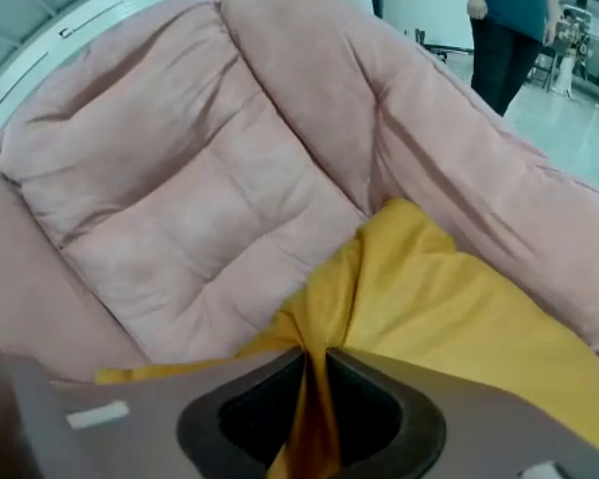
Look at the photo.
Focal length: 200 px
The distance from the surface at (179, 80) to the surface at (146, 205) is 15.9 centimetres.
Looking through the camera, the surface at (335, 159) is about 26.7 centimetres away.
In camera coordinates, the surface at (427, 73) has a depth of 16.6 centimetres.
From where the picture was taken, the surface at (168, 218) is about 23.6 centimetres away.
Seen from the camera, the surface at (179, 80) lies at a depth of 19.4 centimetres.
